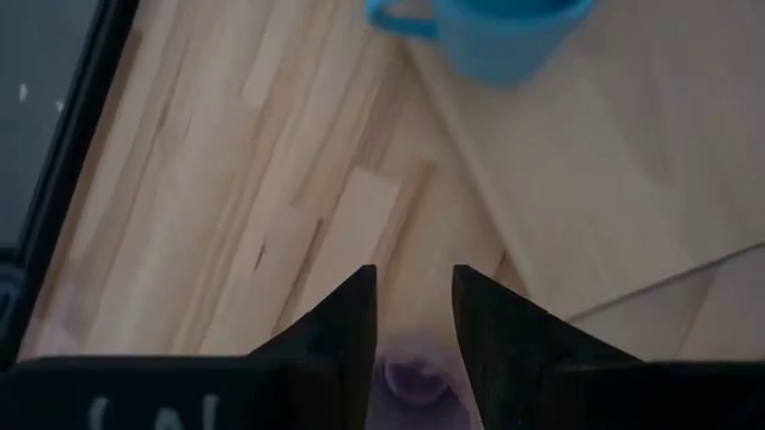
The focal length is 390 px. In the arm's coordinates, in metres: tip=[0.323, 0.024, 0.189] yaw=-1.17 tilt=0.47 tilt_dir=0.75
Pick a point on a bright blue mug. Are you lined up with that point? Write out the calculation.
Bright blue mug: at (497, 36)
Spot straight below the gripper: (443, 266)
Gap right in the image ≈ 0.030 m
Gap up in the image ≈ 0.105 m
Image right, in the arm's axes = (cos(yaw), sin(yaw)) = (cos(-1.17), sin(-1.17)) = (0.390, -0.921)
Image up, in the arm's axes = (-sin(yaw), cos(yaw)) = (0.921, 0.390)
Move = gap right * image right + gap up * image up = 0.030 * (0.390, -0.921) + 0.105 * (0.921, 0.390) = (0.108, 0.013) m
Target = tip + move = (0.323, 0.024) + (0.108, 0.013) = (0.431, 0.037) m
Length of the move = sqrt(0.108^2 + 0.013^2) = 0.109 m
Lined up (within 0.02 m)? 0.109 >= 0.02, so no
